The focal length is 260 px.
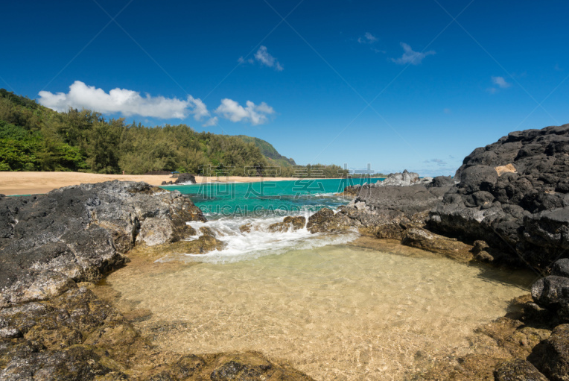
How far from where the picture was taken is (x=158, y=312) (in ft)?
14.8

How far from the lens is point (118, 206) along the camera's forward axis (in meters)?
8.45

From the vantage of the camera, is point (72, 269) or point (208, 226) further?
point (208, 226)

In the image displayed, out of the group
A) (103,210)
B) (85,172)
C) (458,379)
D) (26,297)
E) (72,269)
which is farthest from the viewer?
(85,172)

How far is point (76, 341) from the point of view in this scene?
3.54 meters

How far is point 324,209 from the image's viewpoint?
12.4 m

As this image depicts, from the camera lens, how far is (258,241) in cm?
976

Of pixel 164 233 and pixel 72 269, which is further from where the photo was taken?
pixel 164 233

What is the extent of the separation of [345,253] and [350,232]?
2.93 metres

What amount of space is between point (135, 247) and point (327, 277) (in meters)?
5.96

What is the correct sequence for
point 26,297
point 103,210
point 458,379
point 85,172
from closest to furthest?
point 458,379, point 26,297, point 103,210, point 85,172

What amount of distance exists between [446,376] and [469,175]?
10078 millimetres

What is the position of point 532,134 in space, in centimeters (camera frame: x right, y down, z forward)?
(1364, -306, 1451)

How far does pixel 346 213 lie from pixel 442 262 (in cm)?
556

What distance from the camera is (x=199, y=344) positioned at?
3642mm

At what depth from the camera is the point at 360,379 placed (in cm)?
303

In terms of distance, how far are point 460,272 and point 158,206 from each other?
9.86 meters

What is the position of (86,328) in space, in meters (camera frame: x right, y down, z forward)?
(-2.88, 2.01, 3.84)

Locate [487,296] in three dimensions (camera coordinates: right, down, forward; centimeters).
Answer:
(402, 210, 520)

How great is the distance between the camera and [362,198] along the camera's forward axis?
14350 millimetres

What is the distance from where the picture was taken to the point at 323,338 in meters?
3.79

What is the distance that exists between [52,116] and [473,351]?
61.1m
